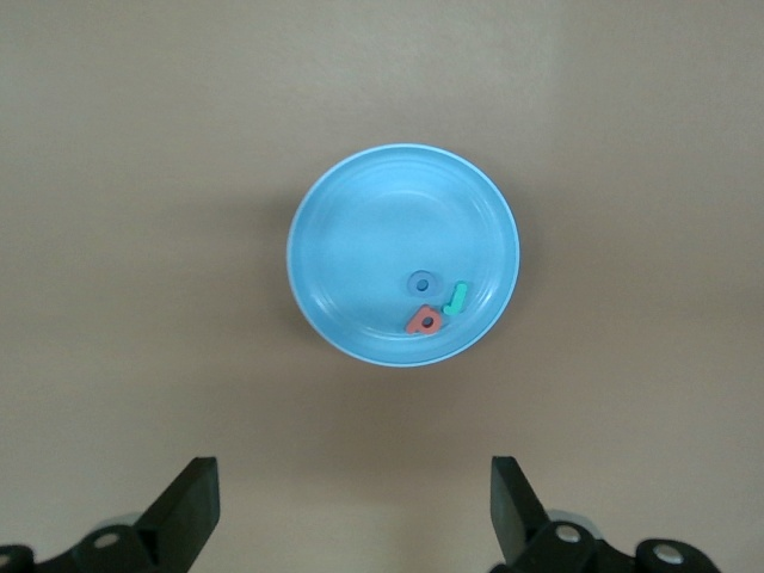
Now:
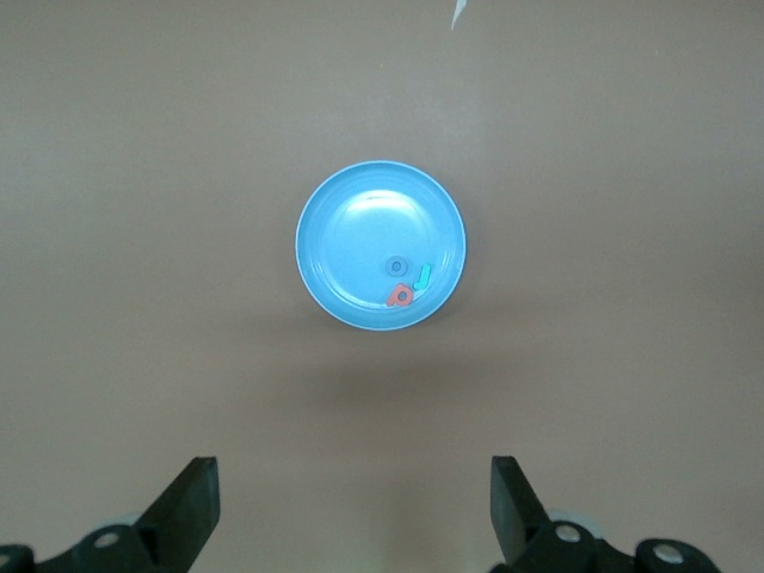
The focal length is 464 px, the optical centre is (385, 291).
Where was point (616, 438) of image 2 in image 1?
[667, 485]
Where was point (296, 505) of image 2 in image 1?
[286, 548]
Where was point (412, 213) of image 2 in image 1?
[447, 213]
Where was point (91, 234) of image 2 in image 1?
out of view
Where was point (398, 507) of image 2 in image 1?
[405, 552]
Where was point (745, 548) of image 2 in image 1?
out of view
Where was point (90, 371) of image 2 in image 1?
[19, 399]
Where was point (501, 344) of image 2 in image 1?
[547, 380]
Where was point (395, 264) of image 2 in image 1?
[421, 281]
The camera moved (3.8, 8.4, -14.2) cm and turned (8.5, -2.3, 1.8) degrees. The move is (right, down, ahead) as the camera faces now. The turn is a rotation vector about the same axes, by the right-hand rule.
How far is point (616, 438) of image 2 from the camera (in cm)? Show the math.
Match in image 1: (667, 485)
Lens distortion: small
Corrected for the turn = (667, 485) rotated by (-8.5, 2.3, -1.8) degrees = (725, 568)
Disparity in y = 568 - 438 = 130 px
Pixels from centre = 568 - 291 = 277 px
Depth = (focal length * move down - pixels from centre * move ahead) / disparity = (464 * 8.4 - 277 * (-14.2)) / 130 = (3897.6 - (-3933.4)) / 130 = 7831 / 130 = 60.2 cm
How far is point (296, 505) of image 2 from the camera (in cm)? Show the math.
Match in image 1: (286, 548)
Lens distortion: small
Corrected for the turn = (286, 548) rotated by (-8.5, 2.3, -1.8) degrees = (306, 647)
Disparity in y = 647 - 505 = 142 px
Pixels from centre = 647 - 291 = 356 px
Depth = (focal length * move down - pixels from centre * move ahead) / disparity = (464 * 8.4 - 356 * (-14.2)) / 142 = (3897.6 - (-5055.2)) / 142 = 8952.8 / 142 = 63.0 cm
